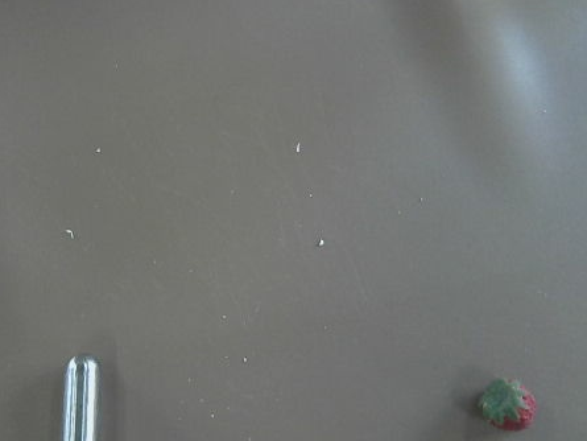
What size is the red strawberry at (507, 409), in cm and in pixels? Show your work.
Actual size ≈ 3.1 cm
Endpoints: (507, 379), (507, 429)
Size in pixels = 429 - 379 = 50 px
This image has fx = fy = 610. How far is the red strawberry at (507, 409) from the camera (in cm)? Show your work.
Depth = focal length * actual size / size in pixels = 610 * 3.1 / 50 = 37.8 cm
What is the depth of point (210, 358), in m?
0.41
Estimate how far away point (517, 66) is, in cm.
47.3
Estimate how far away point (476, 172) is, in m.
0.45
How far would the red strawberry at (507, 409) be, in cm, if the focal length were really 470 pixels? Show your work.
Depth = focal length * actual size / size in pixels = 470 * 3.1 / 50 = 29.1 cm
